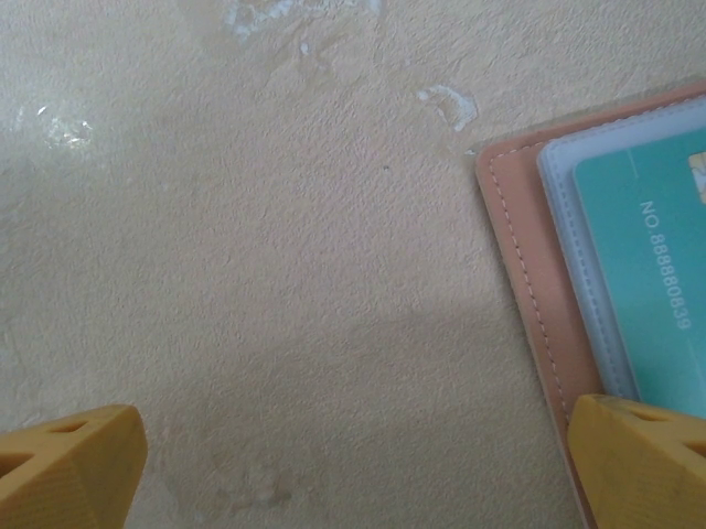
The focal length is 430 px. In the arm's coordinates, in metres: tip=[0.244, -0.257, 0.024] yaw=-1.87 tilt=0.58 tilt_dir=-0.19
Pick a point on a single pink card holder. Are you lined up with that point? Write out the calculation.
Single pink card holder: pixel (527, 254)
Spot straight below the gripper: (354, 410)
Error right in the image ≈ 0.041 m
Error up in the image ≈ 0.038 m
Image right, in the arm's axes = (cos(yaw), sin(yaw)) = (cos(-1.87), sin(-1.87)) = (-0.295, -0.956)
Image up, in the arm's axes = (-sin(yaw), cos(yaw)) = (0.956, -0.295)
Move = error right × image right + error up × image up = 0.041 × (-0.295, -0.956) + 0.038 × (0.956, -0.295) = (0.024, -0.050) m
Goal = tip + move = (0.244, -0.257) + (0.024, -0.050) = (0.268, -0.307) m
Length of the move = √(0.024² + (-0.050)²) = 0.055 m
Lined up (within 0.02 m)? 0.055 ≥ 0.02, so no
